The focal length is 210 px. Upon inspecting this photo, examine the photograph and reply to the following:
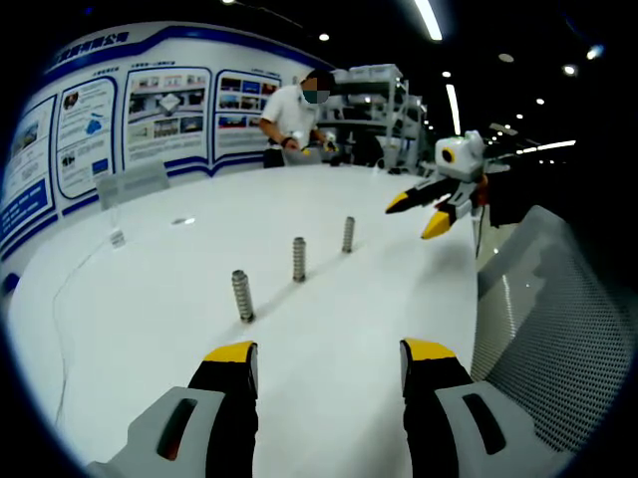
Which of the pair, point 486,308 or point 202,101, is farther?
point 202,101

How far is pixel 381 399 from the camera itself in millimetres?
130

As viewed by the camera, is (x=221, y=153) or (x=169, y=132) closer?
(x=169, y=132)

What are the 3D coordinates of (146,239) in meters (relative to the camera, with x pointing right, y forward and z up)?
(-0.381, 0.332, 0.010)

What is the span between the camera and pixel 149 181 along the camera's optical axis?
75.6cm

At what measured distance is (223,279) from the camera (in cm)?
25.4

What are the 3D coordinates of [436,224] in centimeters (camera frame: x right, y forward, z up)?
(14.7, 25.2, 2.6)

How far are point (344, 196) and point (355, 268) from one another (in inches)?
16.38

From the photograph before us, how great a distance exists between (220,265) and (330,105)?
2.861m

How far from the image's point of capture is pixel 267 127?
121.5 centimetres

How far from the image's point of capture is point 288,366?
0.156 meters

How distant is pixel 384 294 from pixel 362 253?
103 mm

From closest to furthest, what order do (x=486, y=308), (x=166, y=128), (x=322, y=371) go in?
(x=322, y=371) < (x=486, y=308) < (x=166, y=128)

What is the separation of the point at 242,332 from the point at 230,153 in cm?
239.1

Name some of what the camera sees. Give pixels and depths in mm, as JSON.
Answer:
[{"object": "person", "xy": [291, 115], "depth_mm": 1237}]

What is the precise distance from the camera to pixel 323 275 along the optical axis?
0.920 feet

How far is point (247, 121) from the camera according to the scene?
205.6cm

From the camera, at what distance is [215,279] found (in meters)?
0.253
